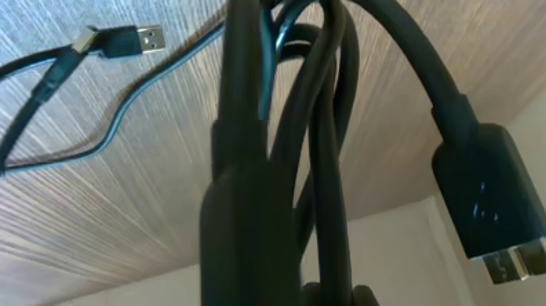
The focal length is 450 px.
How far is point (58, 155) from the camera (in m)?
0.346
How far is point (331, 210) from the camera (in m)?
0.093
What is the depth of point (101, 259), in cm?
62.7
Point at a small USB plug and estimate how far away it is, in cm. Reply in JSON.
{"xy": [123, 42], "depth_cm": 25.6}
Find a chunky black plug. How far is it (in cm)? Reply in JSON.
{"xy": [487, 190], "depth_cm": 8.1}
